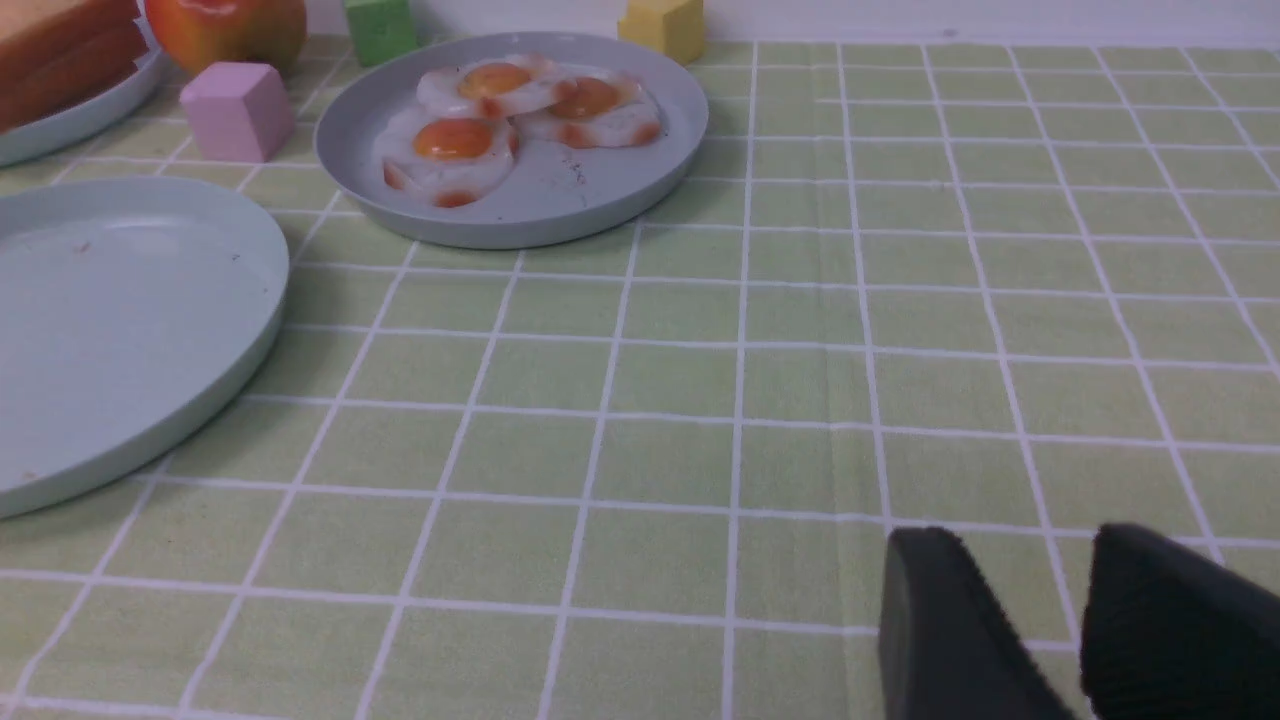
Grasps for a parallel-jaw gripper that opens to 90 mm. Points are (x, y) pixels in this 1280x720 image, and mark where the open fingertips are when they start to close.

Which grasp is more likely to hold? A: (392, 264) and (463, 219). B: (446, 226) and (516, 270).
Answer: A

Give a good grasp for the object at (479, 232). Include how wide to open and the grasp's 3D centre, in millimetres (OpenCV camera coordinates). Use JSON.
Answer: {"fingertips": [[478, 281], [482, 216]], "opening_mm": 48, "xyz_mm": [-76, -55, 386]}

